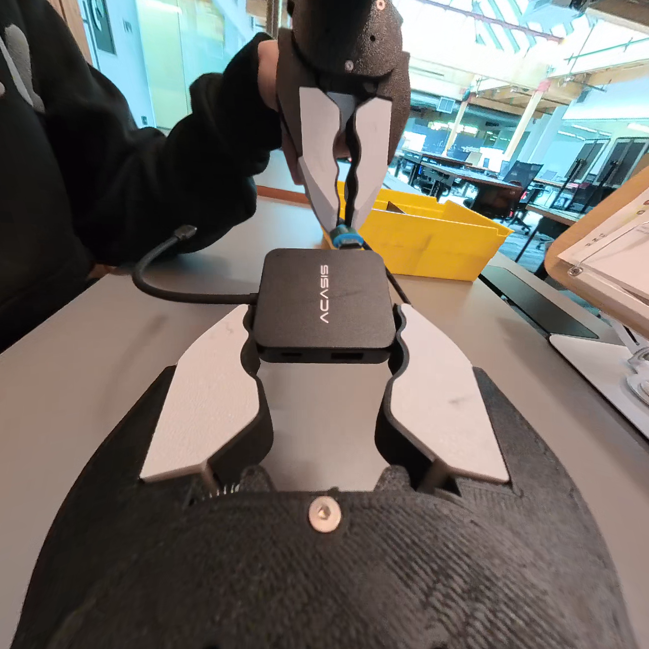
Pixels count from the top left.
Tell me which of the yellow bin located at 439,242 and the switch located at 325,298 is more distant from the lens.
The yellow bin.
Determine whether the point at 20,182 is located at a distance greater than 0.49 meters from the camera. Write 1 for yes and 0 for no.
0
